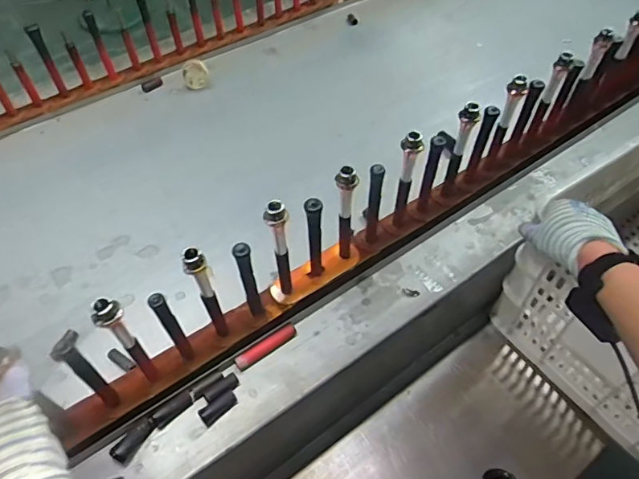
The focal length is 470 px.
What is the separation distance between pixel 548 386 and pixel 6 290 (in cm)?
87.2

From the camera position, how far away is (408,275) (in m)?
0.737

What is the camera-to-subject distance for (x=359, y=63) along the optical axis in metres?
1.296

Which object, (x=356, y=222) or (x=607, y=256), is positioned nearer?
(x=607, y=256)

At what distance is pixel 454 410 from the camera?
0.791m

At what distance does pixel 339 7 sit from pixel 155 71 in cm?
59.1

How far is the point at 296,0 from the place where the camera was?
1314mm

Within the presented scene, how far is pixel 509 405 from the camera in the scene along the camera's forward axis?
783 millimetres

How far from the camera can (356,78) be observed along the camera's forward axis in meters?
1.251

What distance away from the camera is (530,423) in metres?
0.764

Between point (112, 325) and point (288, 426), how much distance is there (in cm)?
36.7

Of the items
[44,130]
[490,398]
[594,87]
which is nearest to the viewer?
[490,398]

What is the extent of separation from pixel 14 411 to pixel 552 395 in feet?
2.438

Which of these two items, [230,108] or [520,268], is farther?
[230,108]

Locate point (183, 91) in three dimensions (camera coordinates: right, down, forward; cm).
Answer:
(-30.7, -33.5, 107.0)

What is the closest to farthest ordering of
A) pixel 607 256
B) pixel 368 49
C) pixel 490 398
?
pixel 607 256
pixel 490 398
pixel 368 49

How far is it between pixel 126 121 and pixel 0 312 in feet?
1.612

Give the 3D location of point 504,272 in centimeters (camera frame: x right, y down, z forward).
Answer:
(31.0, 5.5, 79.9)

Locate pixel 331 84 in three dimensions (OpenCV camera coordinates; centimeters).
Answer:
(3.0, -38.3, 117.6)

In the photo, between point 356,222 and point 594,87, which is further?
point 594,87

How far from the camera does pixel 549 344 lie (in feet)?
2.720

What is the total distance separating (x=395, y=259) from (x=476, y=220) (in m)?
0.179

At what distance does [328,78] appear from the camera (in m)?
1.193
